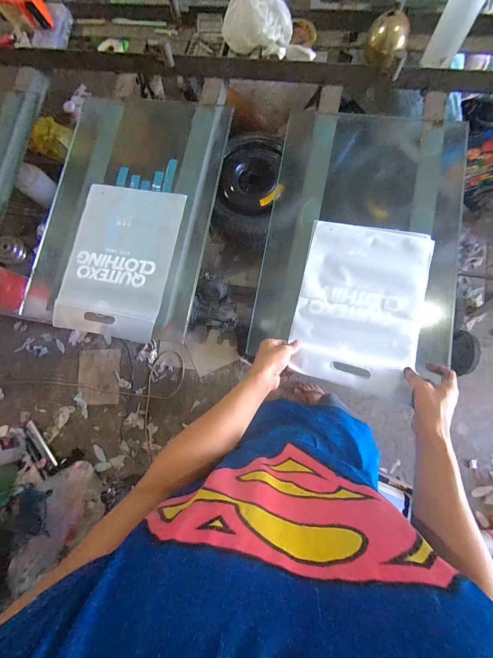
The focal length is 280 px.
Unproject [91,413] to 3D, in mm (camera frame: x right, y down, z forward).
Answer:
(-820, 445, 1465)

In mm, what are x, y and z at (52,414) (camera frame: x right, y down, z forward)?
(-1028, 450, 1467)

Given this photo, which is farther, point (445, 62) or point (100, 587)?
point (445, 62)

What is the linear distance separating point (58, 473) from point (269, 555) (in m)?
1.581

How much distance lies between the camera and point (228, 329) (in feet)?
4.409

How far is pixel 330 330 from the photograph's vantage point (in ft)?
1.946

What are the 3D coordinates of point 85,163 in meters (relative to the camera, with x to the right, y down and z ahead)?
(-0.408, -0.417, 0.701)

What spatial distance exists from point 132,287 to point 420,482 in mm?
659

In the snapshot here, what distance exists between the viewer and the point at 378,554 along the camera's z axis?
0.234 metres

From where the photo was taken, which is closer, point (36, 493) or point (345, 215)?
point (345, 215)

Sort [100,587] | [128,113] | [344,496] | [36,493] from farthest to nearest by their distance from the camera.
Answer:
[36,493] > [128,113] > [344,496] > [100,587]

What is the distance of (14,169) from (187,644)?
110.6 centimetres

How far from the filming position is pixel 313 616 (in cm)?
18.1

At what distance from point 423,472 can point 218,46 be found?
1.034 metres

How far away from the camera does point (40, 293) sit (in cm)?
66.8

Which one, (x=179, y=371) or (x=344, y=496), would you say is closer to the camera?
(x=344, y=496)

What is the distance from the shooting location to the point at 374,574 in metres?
0.216

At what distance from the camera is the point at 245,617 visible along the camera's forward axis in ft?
0.579

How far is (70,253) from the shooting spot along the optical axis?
670 mm

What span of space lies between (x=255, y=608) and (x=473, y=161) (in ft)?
5.101

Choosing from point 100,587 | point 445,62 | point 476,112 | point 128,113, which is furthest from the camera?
point 476,112

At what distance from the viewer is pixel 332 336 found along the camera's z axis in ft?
1.939

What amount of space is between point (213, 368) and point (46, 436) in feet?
3.041
